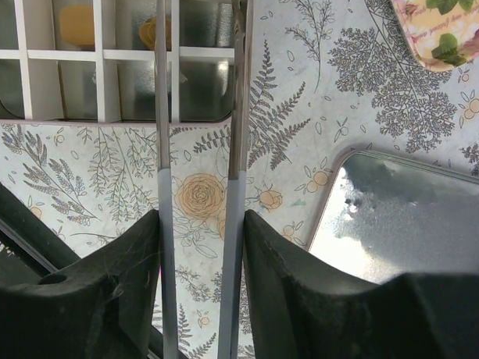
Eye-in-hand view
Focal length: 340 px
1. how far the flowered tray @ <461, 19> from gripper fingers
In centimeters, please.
25.3 cm.
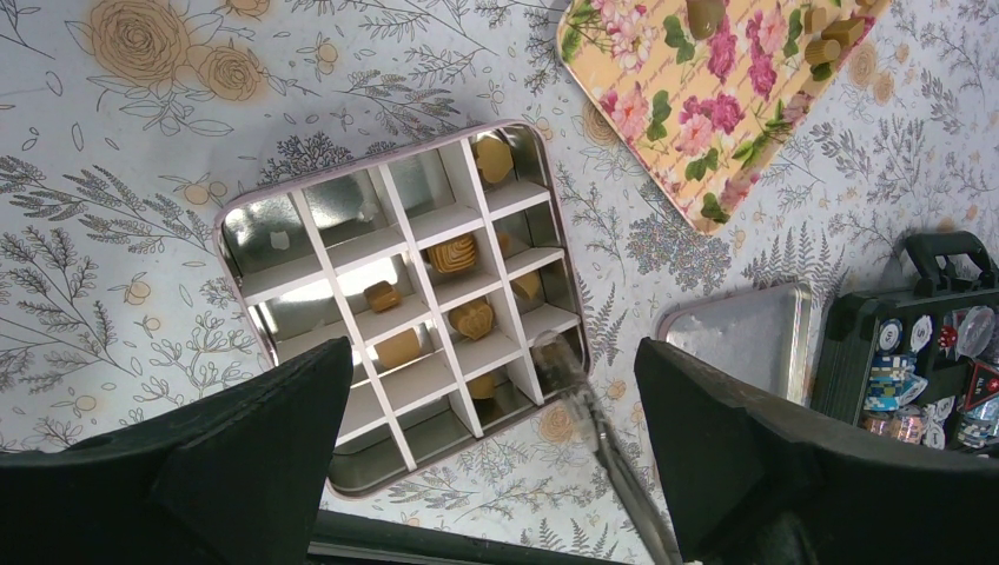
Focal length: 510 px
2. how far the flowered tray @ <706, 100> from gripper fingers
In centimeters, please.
33.5 cm.
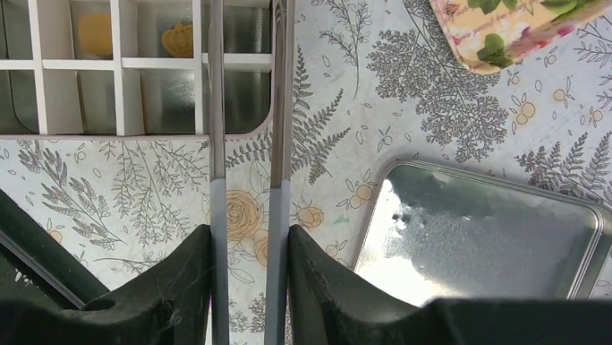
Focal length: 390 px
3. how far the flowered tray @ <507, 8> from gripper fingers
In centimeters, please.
25.4 cm.
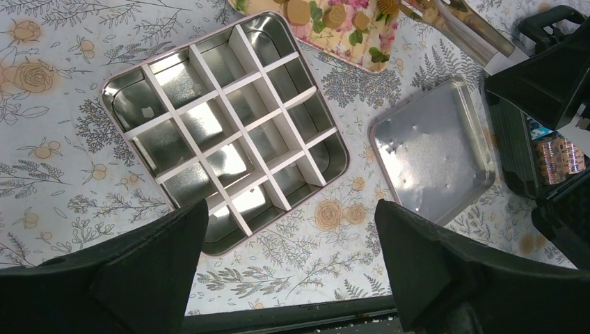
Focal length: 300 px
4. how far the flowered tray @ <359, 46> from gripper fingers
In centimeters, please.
30.1 cm.
